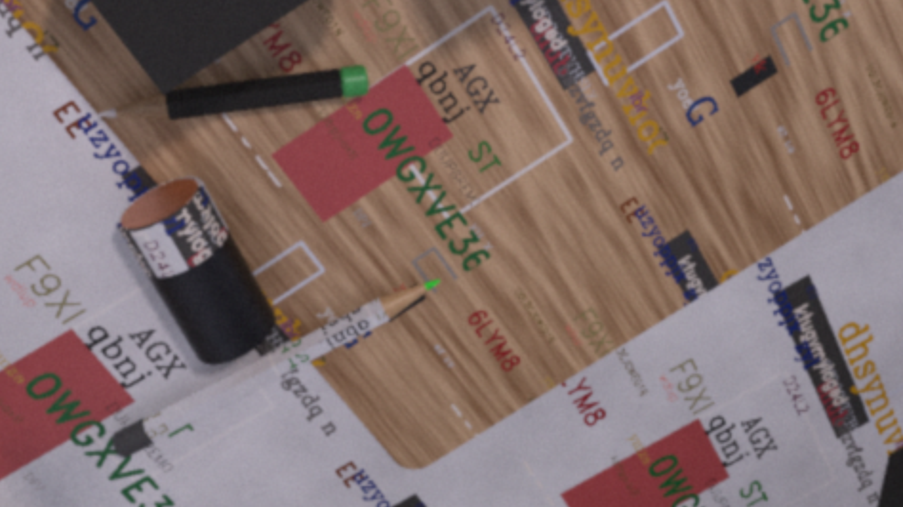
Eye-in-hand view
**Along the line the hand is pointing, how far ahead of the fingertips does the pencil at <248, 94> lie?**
266 millimeters

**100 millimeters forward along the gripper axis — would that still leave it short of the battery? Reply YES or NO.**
YES

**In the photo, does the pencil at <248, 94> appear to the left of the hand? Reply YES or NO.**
YES

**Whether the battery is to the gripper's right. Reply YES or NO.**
NO

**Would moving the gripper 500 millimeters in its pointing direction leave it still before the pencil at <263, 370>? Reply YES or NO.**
NO

